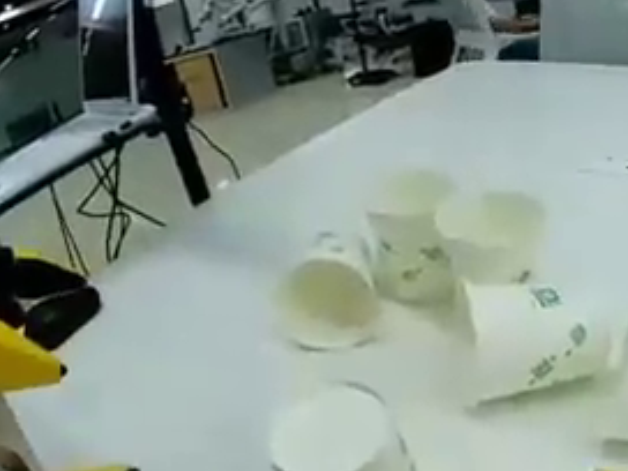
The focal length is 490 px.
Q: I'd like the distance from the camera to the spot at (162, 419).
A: Approx. 323mm
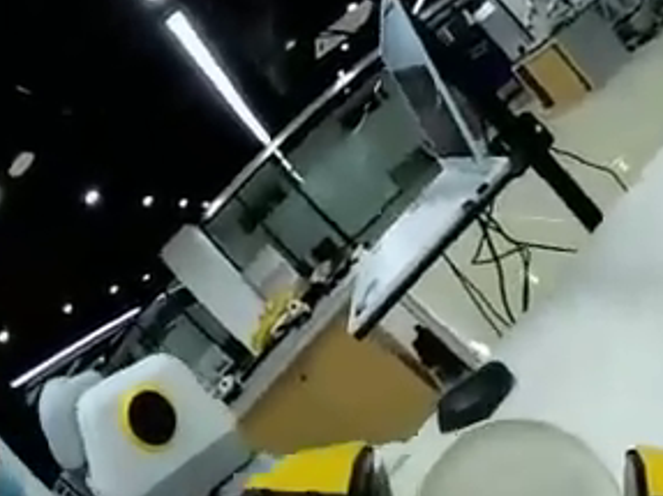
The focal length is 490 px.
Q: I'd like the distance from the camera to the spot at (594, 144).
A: Approx. 2819mm
